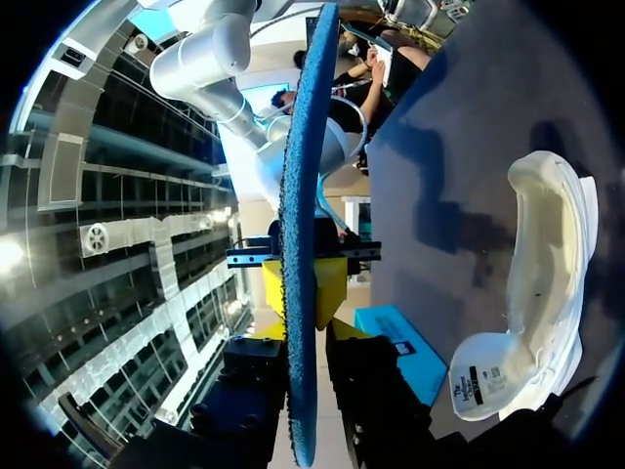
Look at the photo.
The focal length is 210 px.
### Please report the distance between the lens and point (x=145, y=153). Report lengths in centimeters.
361.0 cm or so.

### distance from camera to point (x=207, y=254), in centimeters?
About 672.3 cm from the camera.

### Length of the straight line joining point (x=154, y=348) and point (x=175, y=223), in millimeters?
It comes to 3468 mm.

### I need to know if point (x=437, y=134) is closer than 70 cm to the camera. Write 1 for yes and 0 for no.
1

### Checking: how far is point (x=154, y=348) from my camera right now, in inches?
140.7 in.

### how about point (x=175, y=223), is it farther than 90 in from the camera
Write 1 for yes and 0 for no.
1

